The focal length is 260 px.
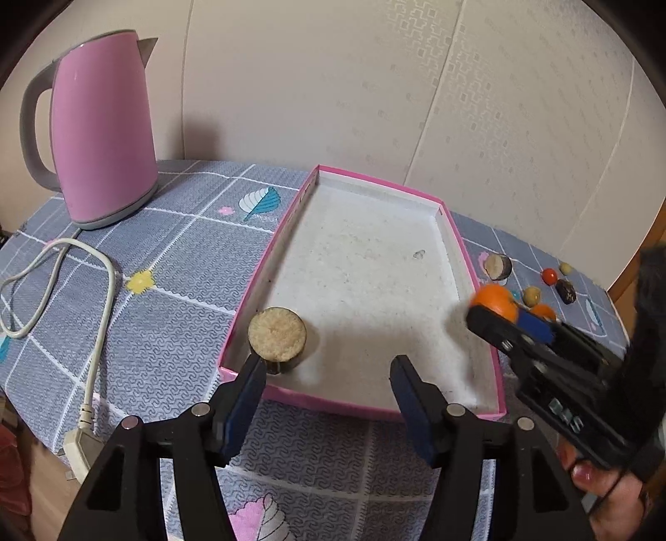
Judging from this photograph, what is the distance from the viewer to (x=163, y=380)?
0.135 metres

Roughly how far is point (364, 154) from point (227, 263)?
26.6 cm

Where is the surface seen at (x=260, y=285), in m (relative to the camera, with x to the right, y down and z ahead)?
(-0.049, -0.003, 0.183)

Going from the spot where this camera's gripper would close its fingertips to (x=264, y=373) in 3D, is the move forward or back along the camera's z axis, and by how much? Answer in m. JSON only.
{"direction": "back", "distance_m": 0.026}

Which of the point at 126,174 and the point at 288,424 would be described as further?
the point at 126,174

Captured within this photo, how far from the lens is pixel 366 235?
0.890 feet

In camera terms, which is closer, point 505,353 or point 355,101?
point 505,353

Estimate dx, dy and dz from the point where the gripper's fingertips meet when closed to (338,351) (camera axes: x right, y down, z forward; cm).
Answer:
(0.8, 0.8, 4.4)

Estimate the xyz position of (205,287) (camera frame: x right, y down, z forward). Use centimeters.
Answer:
(-9.9, -0.2, 19.1)

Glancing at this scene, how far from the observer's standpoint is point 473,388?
0.556 feet

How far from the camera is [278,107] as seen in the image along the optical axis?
11.87 inches

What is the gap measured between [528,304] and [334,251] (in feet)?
0.828

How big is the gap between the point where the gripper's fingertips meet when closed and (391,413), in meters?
0.047

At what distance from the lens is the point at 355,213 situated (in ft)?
0.982

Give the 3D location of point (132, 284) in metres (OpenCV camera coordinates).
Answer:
(-0.171, -0.005, 0.176)

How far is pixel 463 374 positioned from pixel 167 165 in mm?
501

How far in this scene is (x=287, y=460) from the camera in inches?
4.77

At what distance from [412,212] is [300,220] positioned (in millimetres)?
164

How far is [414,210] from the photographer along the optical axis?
1.101 feet

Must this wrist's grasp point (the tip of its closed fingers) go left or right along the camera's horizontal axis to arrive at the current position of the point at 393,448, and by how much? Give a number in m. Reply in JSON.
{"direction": "right", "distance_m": 0.041}

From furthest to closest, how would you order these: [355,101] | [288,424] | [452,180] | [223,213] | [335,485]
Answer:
1. [452,180]
2. [355,101]
3. [223,213]
4. [288,424]
5. [335,485]

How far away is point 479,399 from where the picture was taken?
0.522 ft

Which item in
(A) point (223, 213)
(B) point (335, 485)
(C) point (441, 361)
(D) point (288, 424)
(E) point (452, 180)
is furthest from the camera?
(E) point (452, 180)

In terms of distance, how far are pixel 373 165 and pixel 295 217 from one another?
7.24 inches

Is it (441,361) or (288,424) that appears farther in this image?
(441,361)

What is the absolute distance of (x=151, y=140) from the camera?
0.227 m

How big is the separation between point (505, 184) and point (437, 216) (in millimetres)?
161
